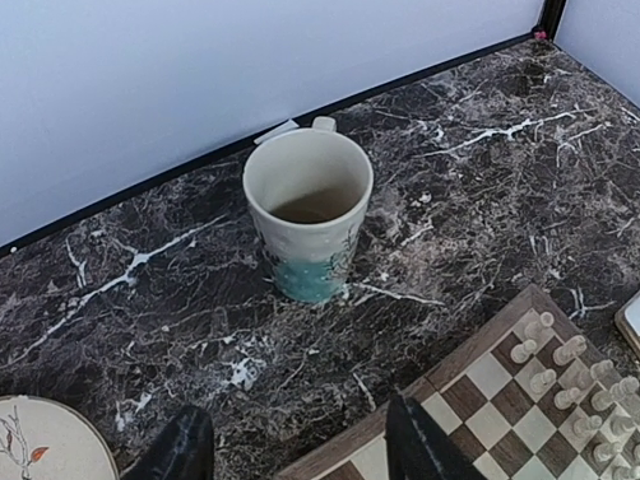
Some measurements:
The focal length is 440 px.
* **the mug seen at 307,181 forward offset from the fingertips along the tool axis (cm):** 27
* **fingertip distance (the tray seen at 639,316) (cm):** 44
* **jaws-to-chessboard seen at 523,442 translation (cm):** right: 18, down: 20 and forward: 10
* **the mug seen at 307,181 L/R of the gripper:** right
